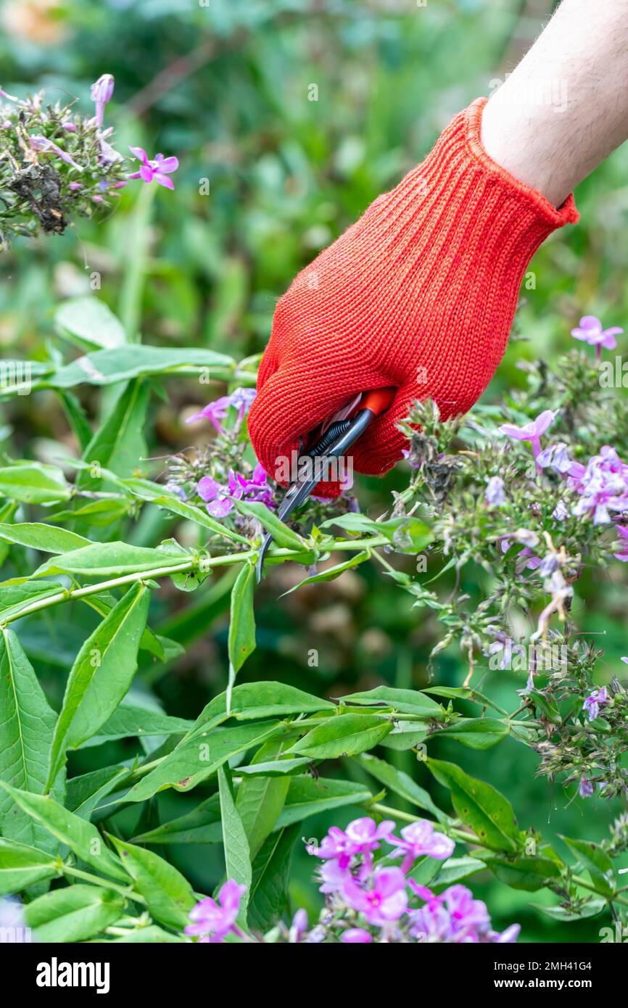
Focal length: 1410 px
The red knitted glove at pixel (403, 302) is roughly 0.091 metres across.
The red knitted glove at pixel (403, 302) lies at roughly 0.622 metres from the camera.
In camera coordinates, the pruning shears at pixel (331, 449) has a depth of 0.619 metres.
